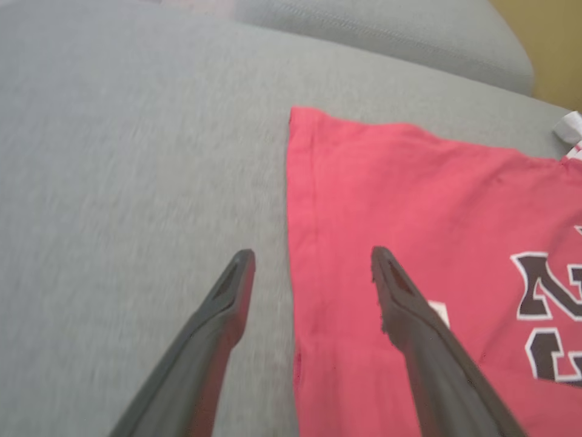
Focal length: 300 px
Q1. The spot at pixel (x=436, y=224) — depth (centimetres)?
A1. 18.6 centimetres.

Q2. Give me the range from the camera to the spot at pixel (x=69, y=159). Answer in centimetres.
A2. 17.4 centimetres.

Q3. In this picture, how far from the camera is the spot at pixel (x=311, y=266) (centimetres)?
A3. 15.7 centimetres.

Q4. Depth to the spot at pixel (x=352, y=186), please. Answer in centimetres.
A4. 18.9 centimetres.

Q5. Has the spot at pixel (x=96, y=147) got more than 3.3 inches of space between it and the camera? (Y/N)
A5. Y.

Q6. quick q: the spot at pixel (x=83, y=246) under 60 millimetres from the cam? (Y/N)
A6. N.

